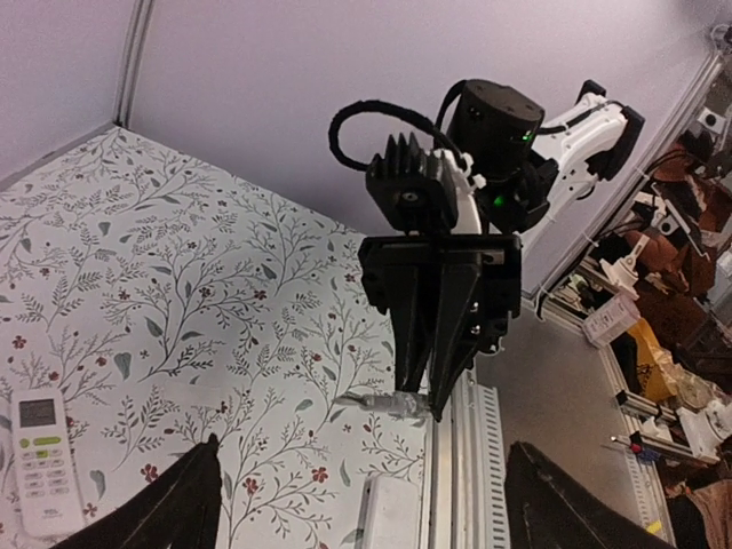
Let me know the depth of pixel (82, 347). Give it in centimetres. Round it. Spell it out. Thirty-four centimetres.
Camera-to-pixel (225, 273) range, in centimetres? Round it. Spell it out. Fifty-one centimetres.
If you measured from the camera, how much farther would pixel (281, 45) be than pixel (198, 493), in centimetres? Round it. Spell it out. Fifty-four centimetres.
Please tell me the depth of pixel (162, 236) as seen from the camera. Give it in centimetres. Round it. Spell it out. Fifty-one centimetres.
